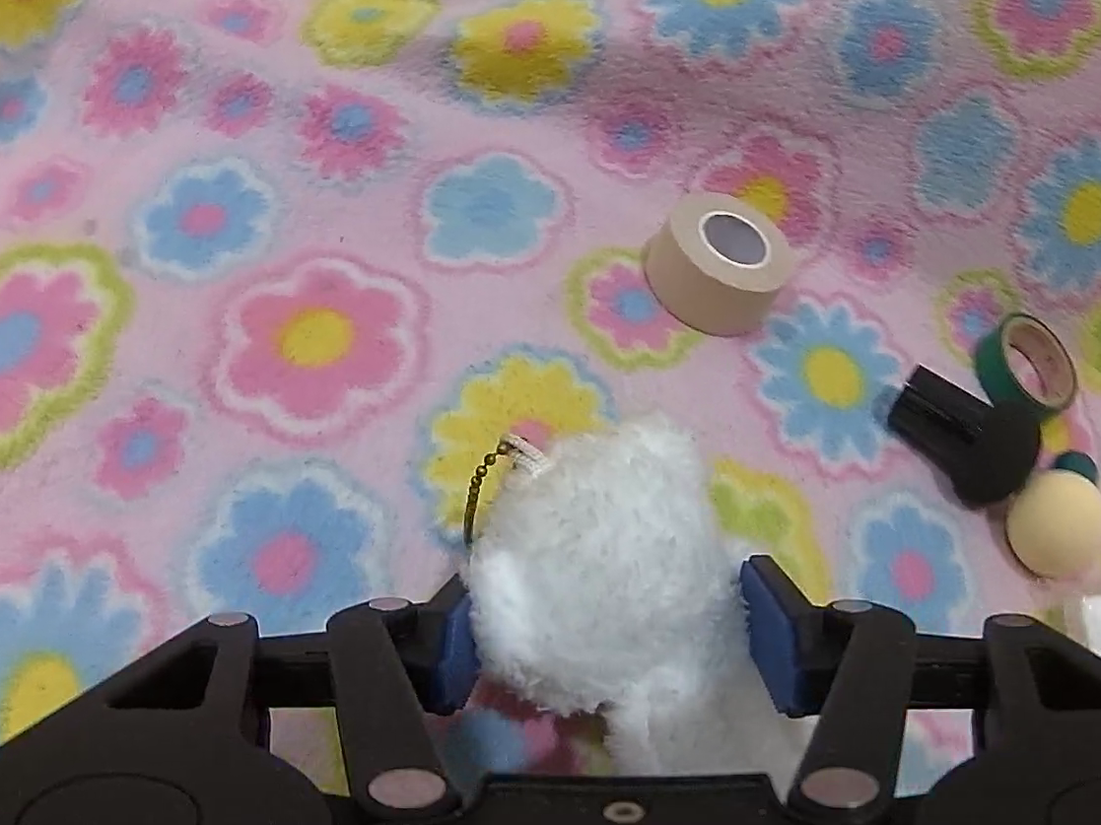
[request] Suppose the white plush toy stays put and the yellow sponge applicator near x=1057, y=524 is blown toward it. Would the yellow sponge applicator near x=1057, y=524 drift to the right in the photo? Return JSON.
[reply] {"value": "no"}
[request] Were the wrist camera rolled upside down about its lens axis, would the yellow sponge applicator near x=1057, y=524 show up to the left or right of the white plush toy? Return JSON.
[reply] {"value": "left"}
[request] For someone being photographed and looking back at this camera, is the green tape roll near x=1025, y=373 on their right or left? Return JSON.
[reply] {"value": "left"}
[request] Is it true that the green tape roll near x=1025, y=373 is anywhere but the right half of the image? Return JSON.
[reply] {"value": "no"}
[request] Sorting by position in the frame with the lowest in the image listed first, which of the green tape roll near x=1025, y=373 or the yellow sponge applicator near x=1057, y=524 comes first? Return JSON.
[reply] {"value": "the yellow sponge applicator"}
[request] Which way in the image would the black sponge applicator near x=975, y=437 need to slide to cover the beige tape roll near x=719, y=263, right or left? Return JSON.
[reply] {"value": "left"}
